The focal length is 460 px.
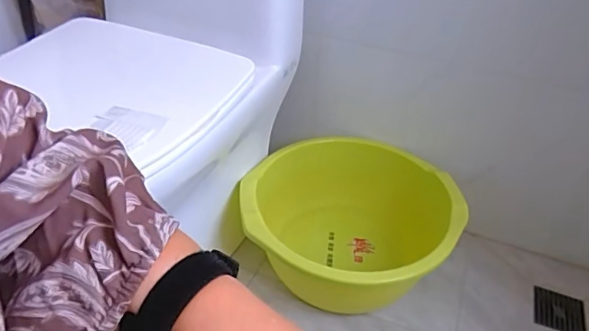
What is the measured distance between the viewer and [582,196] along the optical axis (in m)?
1.041

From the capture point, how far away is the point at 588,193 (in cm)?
103.6

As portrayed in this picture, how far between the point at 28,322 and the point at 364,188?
841 mm

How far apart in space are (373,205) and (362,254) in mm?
111

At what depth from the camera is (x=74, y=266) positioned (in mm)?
238

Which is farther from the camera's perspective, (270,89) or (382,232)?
(382,232)

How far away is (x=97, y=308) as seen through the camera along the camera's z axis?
24.1 cm

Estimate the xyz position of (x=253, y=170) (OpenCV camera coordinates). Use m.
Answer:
(-0.080, 0.009, 0.918)

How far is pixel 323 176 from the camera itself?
3.432ft

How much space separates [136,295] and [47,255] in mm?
53

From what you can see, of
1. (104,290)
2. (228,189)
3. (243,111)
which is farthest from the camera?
(228,189)

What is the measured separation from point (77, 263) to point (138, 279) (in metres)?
0.031

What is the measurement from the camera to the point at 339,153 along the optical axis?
1034 mm

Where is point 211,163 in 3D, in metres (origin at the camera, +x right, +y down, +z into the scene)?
(-0.144, -0.003, 0.812)

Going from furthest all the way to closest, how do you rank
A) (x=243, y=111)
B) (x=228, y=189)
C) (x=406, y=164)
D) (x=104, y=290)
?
(x=406, y=164), (x=228, y=189), (x=243, y=111), (x=104, y=290)

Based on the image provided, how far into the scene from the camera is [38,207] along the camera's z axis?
0.780 feet

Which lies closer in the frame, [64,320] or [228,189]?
[64,320]

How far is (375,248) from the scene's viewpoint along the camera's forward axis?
3.302ft

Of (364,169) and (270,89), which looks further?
(364,169)

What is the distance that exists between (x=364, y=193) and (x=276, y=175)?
20.1 cm

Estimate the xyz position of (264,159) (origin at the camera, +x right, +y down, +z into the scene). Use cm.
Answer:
(-6.0, -1.2, 93.3)

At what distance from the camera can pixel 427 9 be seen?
1.136 metres

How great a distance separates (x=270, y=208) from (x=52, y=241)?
0.799m
